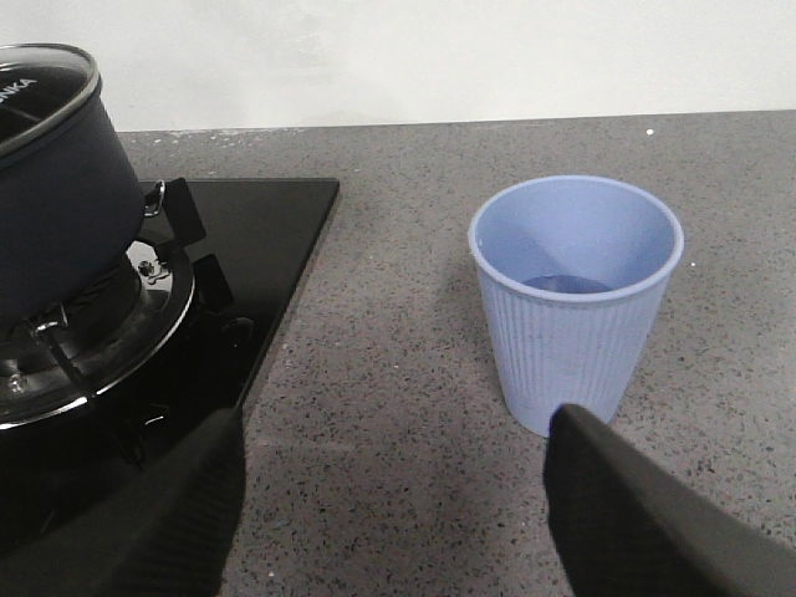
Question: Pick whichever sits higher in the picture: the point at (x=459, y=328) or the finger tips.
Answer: the point at (x=459, y=328)

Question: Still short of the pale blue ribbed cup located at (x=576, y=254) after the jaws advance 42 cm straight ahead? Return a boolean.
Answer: false

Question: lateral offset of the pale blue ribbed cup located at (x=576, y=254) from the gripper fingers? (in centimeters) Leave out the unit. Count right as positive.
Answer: 8.4

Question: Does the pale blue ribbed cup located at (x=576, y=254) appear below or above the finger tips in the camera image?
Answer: above

